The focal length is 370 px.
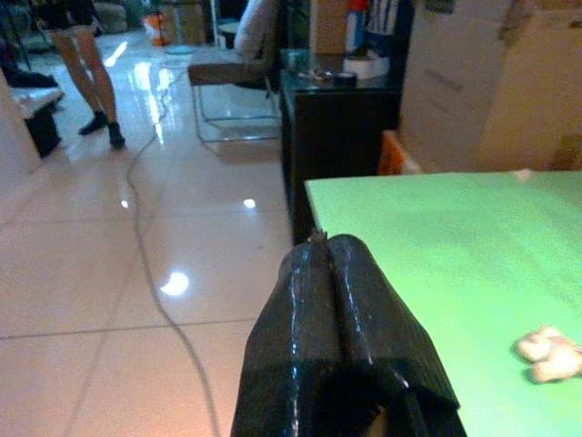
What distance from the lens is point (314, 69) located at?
40.73 inches

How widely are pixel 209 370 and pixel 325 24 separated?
1066mm

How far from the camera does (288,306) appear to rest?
66 mm

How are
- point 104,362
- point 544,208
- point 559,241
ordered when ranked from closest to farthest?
point 559,241
point 544,208
point 104,362

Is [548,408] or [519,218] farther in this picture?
[519,218]

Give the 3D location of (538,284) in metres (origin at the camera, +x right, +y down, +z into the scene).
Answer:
(0.248, 0.063, 0.374)

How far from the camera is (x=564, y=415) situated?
257 mm

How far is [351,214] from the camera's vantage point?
0.481m

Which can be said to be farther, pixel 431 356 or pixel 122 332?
pixel 122 332

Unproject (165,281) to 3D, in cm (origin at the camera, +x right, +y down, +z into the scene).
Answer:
(-38.1, 17.3, 106.7)

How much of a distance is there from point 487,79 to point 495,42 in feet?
0.169

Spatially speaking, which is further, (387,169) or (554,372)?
(387,169)

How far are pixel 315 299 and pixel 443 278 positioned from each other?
1.142 ft

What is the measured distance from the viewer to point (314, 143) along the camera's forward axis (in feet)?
3.118

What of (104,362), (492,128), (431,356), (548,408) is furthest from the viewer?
(104,362)

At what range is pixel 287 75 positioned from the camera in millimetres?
1005

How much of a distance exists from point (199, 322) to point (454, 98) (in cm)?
78.7

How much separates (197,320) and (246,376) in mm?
973

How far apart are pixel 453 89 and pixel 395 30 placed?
1.413 feet

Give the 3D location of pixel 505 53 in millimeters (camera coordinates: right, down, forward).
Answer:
(303, -246, 528)

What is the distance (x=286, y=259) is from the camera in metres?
0.084

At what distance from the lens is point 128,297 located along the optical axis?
1023 millimetres

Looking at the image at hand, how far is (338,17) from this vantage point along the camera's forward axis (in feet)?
3.762
